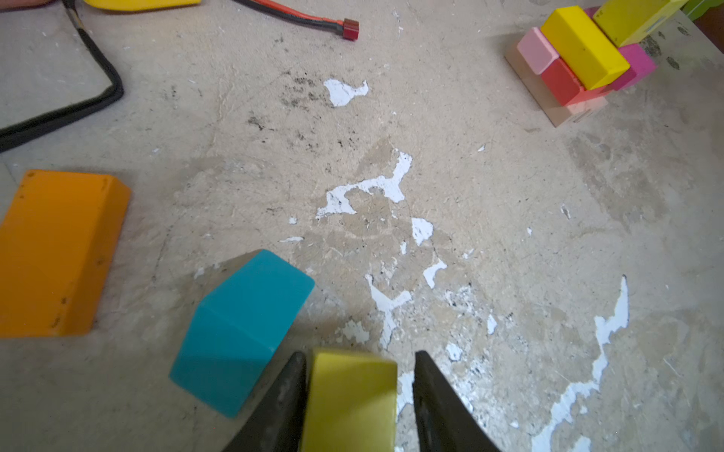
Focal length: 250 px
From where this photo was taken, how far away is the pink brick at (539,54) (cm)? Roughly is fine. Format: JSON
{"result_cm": 19}

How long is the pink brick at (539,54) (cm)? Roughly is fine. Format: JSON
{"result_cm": 3}

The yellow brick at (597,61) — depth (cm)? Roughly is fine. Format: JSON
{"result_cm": 17}

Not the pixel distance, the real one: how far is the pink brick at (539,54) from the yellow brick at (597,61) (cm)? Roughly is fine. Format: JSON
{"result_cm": 4}

